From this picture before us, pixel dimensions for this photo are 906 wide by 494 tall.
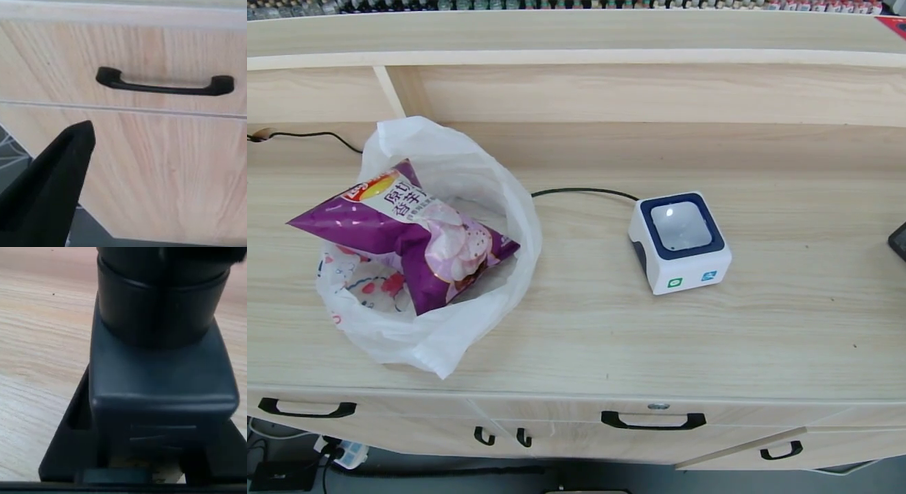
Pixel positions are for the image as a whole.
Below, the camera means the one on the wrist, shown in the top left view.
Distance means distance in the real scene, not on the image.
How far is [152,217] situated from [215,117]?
0.448m

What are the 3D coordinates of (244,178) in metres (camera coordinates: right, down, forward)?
(0.185, 0.084, 0.515)

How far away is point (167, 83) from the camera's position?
0.348m

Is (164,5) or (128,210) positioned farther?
(128,210)

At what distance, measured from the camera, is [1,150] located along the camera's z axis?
4.034 feet

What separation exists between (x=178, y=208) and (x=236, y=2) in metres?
0.510

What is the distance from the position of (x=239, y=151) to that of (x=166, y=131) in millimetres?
103

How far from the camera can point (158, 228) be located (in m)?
0.861

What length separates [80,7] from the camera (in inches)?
11.14

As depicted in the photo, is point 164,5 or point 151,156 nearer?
point 164,5

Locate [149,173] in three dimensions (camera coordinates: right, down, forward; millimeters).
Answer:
(42, 78, 552)

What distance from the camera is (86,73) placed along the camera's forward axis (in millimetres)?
361

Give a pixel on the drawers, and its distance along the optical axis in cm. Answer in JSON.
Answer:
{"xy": [181, 161], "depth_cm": 49.8}

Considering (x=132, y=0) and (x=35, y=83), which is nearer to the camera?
(x=132, y=0)

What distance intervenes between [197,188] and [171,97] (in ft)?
0.882

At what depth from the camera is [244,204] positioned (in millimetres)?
626

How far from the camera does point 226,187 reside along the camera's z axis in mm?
562

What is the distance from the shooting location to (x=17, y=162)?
1204mm
